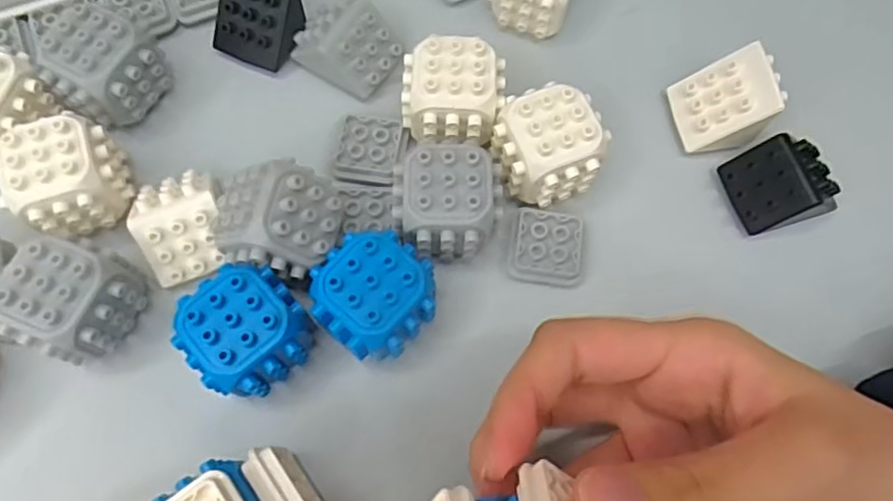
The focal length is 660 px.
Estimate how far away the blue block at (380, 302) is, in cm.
22.0
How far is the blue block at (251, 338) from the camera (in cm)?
21.5
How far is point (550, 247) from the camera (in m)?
0.24
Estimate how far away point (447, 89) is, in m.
0.23
